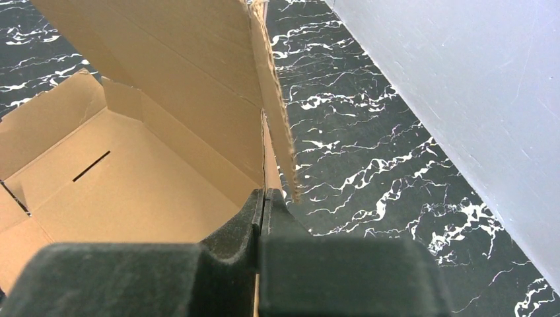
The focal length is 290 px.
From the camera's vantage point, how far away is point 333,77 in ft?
1.831

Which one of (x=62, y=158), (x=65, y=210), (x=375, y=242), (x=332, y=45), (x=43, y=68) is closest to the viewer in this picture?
(x=375, y=242)

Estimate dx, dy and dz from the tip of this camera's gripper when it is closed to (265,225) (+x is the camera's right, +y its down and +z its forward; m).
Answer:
(0.003, 0.003, -0.056)

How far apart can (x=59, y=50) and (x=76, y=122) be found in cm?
18.0

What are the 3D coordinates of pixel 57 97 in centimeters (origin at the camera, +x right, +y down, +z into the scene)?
(-30.7, -8.8, 39.0)

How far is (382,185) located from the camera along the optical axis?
45.6cm

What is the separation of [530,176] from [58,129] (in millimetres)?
679

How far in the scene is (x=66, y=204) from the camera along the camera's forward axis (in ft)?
1.225

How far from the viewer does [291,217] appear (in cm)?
10.2

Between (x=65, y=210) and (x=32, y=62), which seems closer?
(x=65, y=210)

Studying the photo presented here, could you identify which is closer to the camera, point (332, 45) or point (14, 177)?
point (14, 177)

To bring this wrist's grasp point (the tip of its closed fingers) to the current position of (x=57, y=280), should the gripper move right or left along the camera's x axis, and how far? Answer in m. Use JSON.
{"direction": "left", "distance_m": 0.016}

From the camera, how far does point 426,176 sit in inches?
18.80

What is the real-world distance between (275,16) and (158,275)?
677 millimetres

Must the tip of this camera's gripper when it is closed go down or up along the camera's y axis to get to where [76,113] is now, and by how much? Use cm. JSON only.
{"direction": "up", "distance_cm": 8.8}

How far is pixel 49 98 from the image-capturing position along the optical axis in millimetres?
384

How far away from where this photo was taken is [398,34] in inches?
20.77

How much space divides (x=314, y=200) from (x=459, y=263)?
229mm

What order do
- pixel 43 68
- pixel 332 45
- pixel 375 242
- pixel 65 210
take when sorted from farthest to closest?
1. pixel 332 45
2. pixel 43 68
3. pixel 65 210
4. pixel 375 242

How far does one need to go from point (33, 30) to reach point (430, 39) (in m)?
0.697

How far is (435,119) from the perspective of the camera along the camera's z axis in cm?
51.2

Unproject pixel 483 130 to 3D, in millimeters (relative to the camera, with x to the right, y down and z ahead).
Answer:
(318, -49, 444)

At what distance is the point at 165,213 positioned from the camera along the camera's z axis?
37.6 centimetres

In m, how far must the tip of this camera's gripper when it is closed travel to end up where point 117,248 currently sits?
0.117

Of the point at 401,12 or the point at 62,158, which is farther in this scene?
the point at 401,12

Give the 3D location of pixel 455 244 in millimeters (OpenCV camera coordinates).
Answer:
(262, 124, 426)

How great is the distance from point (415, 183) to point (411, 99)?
0.176 meters
